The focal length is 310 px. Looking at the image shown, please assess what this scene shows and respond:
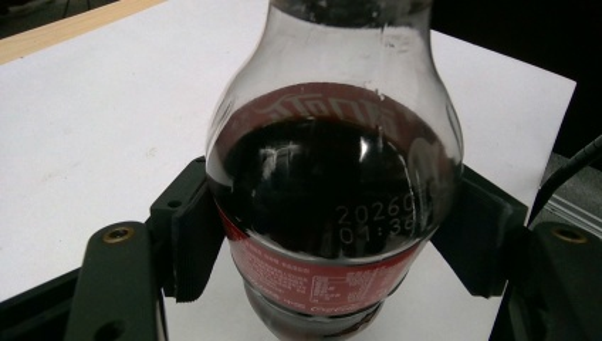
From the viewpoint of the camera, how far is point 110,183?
240 millimetres

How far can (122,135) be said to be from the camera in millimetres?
271

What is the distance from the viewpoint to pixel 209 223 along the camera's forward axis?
0.089 meters

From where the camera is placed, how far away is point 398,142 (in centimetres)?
6.9

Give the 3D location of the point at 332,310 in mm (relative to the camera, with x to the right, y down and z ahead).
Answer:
(9, 39, 85)

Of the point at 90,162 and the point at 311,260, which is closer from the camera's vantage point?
the point at 311,260

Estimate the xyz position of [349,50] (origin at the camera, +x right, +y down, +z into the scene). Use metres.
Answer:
(0.010, -0.024, 0.062)

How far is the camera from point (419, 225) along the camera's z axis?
0.074m

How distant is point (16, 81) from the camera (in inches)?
12.11

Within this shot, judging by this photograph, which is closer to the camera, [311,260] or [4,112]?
[311,260]

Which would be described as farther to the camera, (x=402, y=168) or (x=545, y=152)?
(x=545, y=152)

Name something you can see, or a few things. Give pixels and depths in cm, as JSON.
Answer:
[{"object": "cola bottle", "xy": [334, 213], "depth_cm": 6.8}]

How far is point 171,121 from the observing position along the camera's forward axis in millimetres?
286

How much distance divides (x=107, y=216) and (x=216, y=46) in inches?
9.34

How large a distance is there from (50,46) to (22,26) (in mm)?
1605

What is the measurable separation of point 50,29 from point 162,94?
242 mm

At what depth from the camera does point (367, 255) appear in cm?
7.1

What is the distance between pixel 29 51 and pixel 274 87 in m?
0.454
